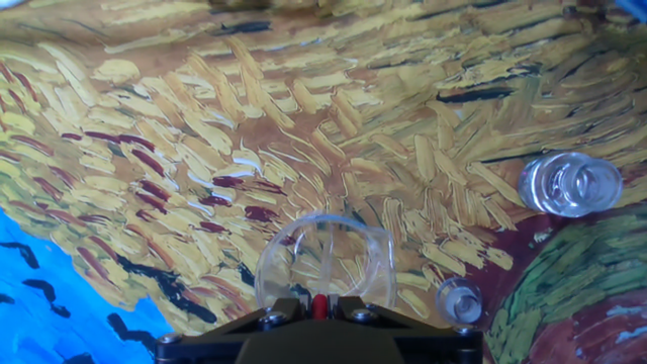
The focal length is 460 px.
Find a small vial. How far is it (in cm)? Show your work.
Pixel: (569, 182)
Edge pixels: (519, 185), (622, 185)
Size in the image = 622 − 519 = 103 px
True size ≈ 7.6 cm
Depth = focal length × true size / size in the image = 460 × 7.6 / 103 = 33.9 cm
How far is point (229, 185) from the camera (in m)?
0.38
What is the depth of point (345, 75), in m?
0.38
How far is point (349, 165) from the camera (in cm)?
38.1
